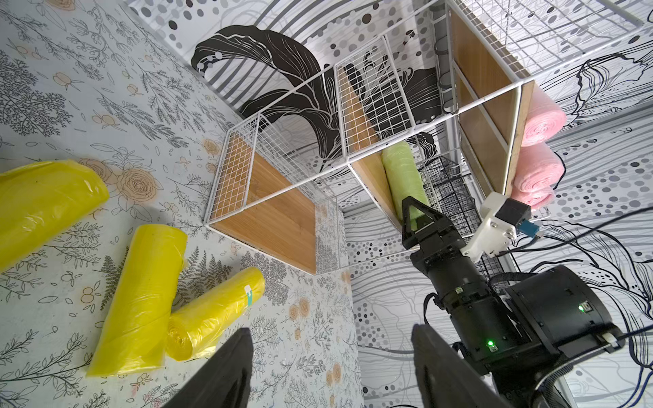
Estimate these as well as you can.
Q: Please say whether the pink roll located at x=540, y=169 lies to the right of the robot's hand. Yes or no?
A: Yes.
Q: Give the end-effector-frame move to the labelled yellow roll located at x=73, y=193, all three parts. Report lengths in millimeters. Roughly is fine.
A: left by 216, then up by 9, then forward by 115
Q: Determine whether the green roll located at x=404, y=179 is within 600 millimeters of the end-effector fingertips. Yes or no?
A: Yes.
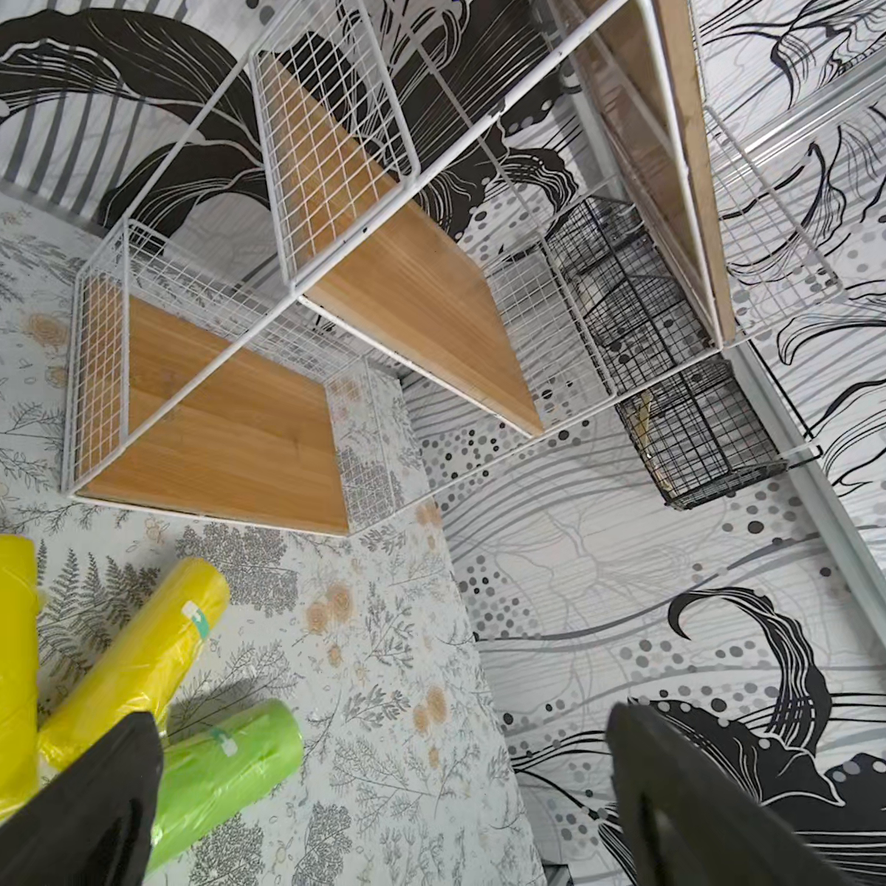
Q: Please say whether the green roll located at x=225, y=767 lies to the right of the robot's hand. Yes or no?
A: No.
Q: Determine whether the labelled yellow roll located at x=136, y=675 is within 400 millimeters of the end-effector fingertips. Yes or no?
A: Yes.
